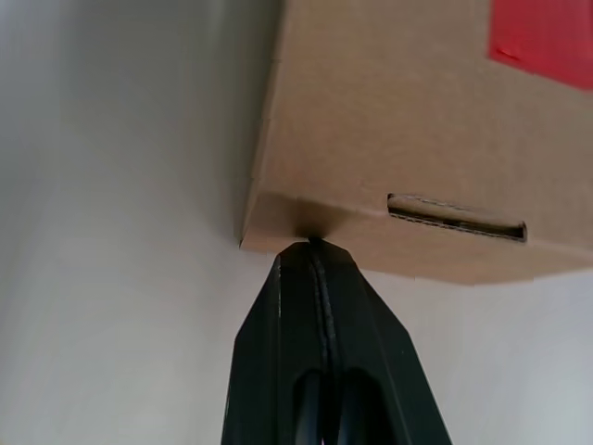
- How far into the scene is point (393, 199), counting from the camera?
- roughly 7.5 centimetres
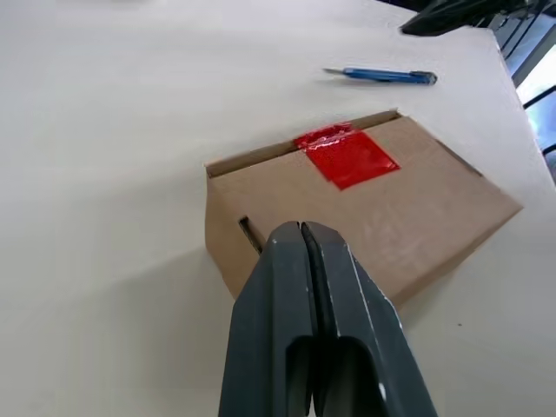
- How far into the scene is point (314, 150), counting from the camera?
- roughly 17.4 centimetres
